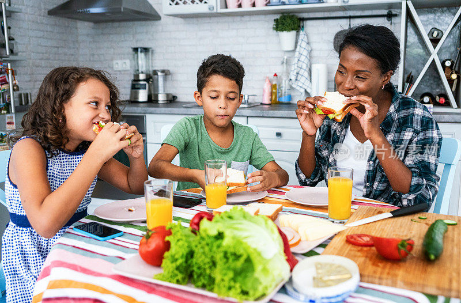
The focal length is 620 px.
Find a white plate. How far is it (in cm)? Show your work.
Pixel: (310, 196)
Opposite edges: (284, 195), (355, 197)
Apparent size = √((355 − 284)² + (197 − 195)²) = 71 px
Physical size ≈ 21.3 cm
Depth = focal length × physical size / apparent size = 620 × 21.3 / 71 = 186.0 cm
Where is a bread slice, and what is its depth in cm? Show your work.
Pixel: (231, 207)
Opposite edges: (213, 209), (259, 209)
Apparent size = 259 − 213 = 46 px
Physical size ≈ 11.4 cm
Depth = focal length × physical size / apparent size = 620 × 11.4 / 46 = 153.7 cm
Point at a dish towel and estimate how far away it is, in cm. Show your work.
Pixel: (301, 65)
Opposite edges: (301, 92), (302, 31)
Apparent size = √((302 − 301)² + (92 − 31)²) = 61 px
Physical size ≈ 36.8 cm
Depth = focal length × physical size / apparent size = 620 × 36.8 / 61 = 374.0 cm
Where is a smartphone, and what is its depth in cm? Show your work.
Pixel: (98, 231)
Opposite edges: (74, 227), (122, 234)
Apparent size = √((122 − 74)² + (234 − 227)²) = 49 px
Physical size ≈ 12.2 cm
Depth = focal length × physical size / apparent size = 620 × 12.2 / 49 = 154.4 cm
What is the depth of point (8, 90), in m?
3.472
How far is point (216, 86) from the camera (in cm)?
223.4
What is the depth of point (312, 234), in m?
1.475
